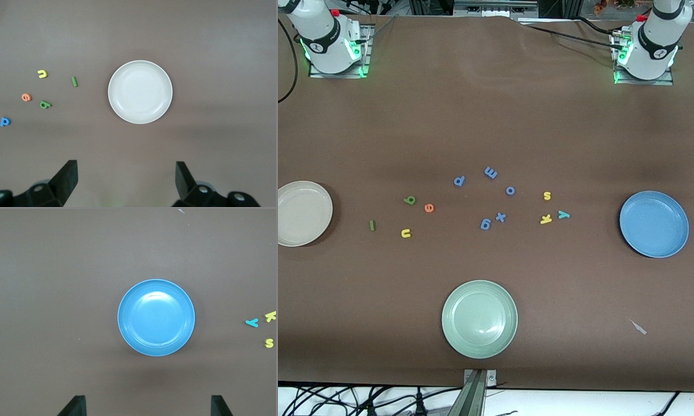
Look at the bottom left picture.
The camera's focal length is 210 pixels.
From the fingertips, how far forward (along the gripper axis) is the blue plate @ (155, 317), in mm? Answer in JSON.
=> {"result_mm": 396}
